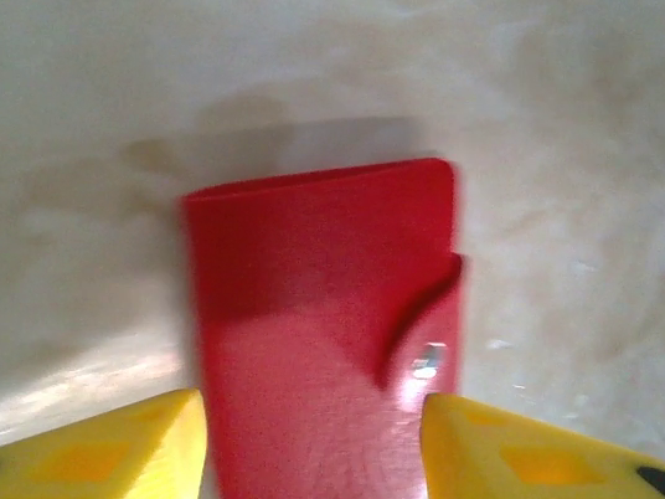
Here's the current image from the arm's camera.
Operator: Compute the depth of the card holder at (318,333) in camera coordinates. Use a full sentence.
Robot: Looking through the camera, the card holder at (318,333) is about 11.9 centimeters away.
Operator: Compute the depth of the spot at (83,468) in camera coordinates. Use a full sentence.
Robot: Looking through the camera, the spot at (83,468) is about 7.0 centimeters away.
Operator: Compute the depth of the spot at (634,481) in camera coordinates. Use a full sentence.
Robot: Looking through the camera, the spot at (634,481) is about 6.2 centimeters away.
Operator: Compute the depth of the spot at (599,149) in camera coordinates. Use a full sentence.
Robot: Looking through the camera, the spot at (599,149) is about 19.0 centimeters away.
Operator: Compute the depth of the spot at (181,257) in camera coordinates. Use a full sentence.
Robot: Looking through the camera, the spot at (181,257) is about 11.1 centimeters away.
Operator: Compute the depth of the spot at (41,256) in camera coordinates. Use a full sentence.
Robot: Looking through the camera, the spot at (41,256) is about 9.5 centimeters away.
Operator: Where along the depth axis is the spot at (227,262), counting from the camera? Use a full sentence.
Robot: The estimated depth of the spot at (227,262) from the camera is 10.2 centimeters.
